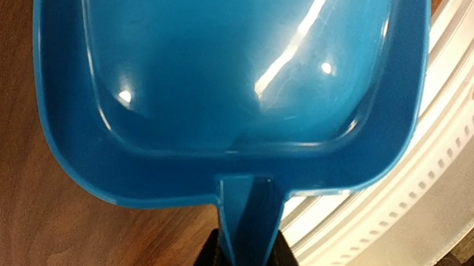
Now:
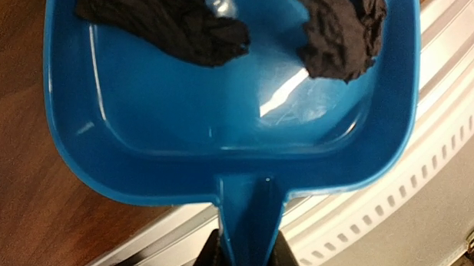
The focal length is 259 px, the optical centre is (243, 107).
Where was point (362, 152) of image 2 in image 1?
on the gripper
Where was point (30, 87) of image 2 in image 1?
[65, 250]
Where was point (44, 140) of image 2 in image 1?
out of view
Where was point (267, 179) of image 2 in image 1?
on the gripper
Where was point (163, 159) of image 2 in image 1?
on the gripper
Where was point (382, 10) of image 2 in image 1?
moved
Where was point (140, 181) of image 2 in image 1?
on the gripper
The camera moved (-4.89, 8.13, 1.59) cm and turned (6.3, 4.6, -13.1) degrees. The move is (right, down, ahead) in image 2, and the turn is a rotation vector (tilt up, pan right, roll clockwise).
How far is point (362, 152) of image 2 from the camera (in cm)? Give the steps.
Match in image 1: it moves with the camera, so can't triangulate
Depth by eye ≈ 8.6 cm
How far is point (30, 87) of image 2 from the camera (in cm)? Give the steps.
Match in image 1: (65, 250)
Lens distortion: too large to triangulate
Depth by eye ≈ 8.3 cm
